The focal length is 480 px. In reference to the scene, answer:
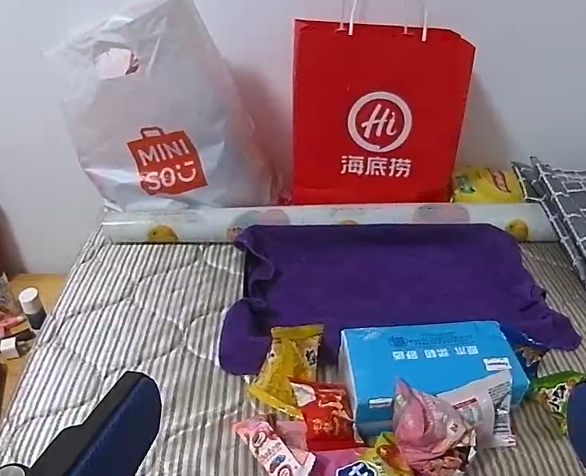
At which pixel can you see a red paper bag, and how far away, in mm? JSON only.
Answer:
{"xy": [383, 120], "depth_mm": 610}

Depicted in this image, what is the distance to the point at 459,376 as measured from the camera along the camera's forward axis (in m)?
0.37

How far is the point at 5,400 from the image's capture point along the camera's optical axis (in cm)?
60.5

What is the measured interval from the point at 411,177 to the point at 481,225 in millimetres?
119

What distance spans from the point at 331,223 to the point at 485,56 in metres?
0.37

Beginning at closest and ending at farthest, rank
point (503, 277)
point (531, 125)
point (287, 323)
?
point (287, 323), point (503, 277), point (531, 125)

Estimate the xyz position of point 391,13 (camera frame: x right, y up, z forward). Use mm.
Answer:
(136, 334, 644)

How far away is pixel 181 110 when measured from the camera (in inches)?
21.69

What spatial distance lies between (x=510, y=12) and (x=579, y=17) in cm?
13.1

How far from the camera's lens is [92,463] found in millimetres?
79

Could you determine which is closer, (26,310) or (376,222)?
(376,222)

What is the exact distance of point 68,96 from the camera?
55.1 cm

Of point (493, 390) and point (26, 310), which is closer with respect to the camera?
point (493, 390)

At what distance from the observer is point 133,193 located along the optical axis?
623 mm

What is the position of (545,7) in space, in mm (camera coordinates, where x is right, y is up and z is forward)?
(390, 374, 622)

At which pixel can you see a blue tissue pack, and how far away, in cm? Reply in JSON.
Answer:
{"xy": [429, 365], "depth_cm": 38.4}

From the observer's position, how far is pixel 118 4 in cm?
63.1

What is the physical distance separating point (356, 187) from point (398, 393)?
36.7 cm

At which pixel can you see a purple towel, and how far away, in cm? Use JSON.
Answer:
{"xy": [394, 275], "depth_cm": 58.1}

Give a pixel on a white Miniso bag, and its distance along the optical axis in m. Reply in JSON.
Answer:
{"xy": [157, 124], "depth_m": 0.564}

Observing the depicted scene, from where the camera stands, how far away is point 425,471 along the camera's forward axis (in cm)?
31.2
